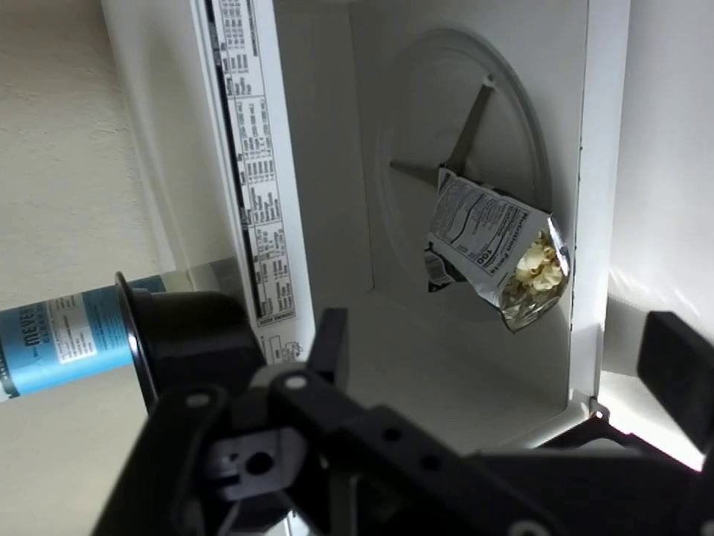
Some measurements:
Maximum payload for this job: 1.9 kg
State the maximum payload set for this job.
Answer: 1.9 kg
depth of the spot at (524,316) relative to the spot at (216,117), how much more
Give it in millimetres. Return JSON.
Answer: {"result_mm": 134}
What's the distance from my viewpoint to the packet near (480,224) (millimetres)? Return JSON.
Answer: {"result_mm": 426}
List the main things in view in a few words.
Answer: Open microwave, glass turntable, snack bag, black bowl, blue bottle, gripper
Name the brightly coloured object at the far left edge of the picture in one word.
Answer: Bottle
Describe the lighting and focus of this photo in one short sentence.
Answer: The light is dim and uneven, with a bright patch at lower right and the nearby gripper blurred.
